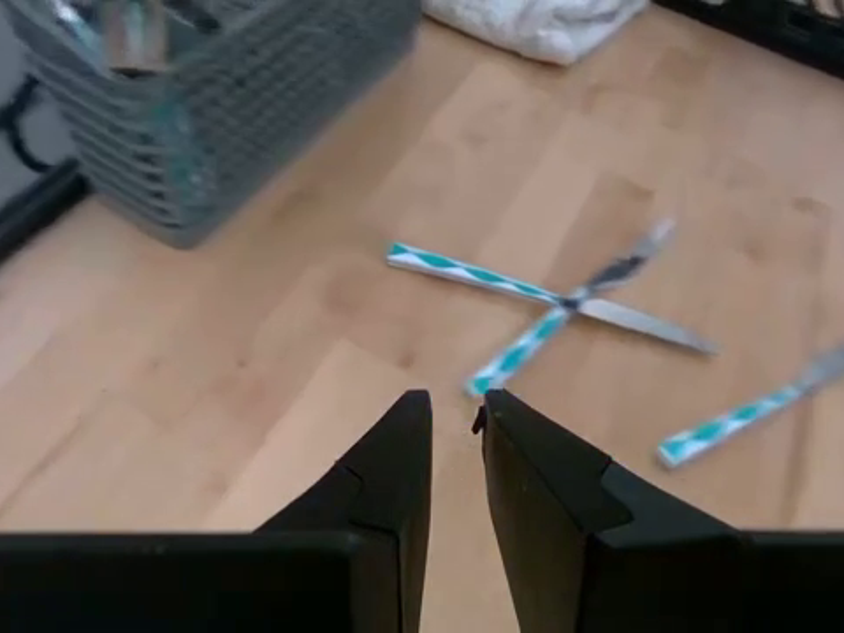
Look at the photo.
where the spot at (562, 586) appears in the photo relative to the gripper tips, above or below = Below.
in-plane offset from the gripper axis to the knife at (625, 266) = 5.8 in right, 1.9 in down.
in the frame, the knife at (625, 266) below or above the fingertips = Above.
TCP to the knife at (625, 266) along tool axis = 12.2 in.
